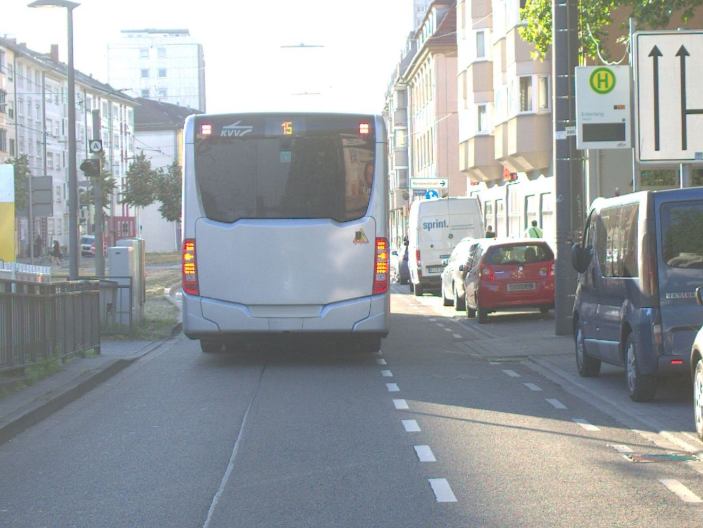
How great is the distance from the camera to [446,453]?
1334 cm

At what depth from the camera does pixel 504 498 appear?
1087cm

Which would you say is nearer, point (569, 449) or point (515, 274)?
point (569, 449)

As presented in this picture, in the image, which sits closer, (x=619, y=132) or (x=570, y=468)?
(x=570, y=468)

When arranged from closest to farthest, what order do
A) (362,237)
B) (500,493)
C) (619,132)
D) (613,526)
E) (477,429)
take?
(613,526) → (500,493) → (477,429) → (362,237) → (619,132)

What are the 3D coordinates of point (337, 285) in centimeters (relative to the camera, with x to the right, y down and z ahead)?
(-16, 25, 2159)

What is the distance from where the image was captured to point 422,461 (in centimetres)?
1275

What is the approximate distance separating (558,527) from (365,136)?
39.7ft

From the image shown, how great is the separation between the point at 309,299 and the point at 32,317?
14.4 feet

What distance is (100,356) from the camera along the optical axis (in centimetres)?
2258

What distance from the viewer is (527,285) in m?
32.2

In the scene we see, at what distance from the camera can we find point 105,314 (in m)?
23.2

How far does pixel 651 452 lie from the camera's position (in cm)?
1336

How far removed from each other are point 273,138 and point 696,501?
37.7ft

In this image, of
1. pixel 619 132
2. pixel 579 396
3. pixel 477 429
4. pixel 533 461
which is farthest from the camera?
pixel 619 132

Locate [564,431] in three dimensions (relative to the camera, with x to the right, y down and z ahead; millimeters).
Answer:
(1724, 1345, 14748)

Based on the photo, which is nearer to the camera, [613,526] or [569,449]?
[613,526]

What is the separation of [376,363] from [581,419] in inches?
276

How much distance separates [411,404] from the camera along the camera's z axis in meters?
17.3

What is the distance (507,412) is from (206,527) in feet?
23.0

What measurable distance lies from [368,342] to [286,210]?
3415 millimetres

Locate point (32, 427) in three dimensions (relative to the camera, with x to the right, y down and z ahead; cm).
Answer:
(-252, 128, 1439)

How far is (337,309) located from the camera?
71.0 feet
